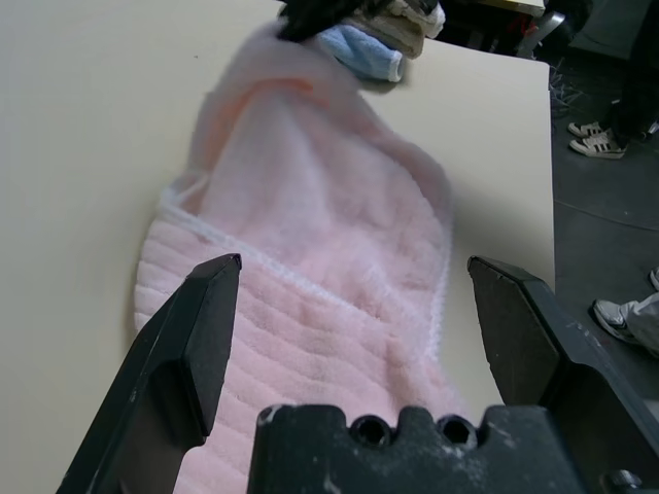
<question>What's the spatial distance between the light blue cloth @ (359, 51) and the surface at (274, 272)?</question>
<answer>about 0.345 metres</answer>
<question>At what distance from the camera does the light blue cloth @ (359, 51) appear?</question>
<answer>about 0.475 metres</answer>
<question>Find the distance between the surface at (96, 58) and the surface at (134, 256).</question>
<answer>about 0.325 metres</answer>
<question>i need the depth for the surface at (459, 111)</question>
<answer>about 0.455 metres</answer>
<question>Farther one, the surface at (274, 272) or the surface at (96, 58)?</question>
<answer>the surface at (96, 58)</answer>
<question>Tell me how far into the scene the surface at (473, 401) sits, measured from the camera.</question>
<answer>about 0.210 metres</answer>
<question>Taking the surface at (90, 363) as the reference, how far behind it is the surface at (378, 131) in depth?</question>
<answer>about 0.149 metres</answer>
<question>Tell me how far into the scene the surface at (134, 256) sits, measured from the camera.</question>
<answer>about 0.256 metres</answer>
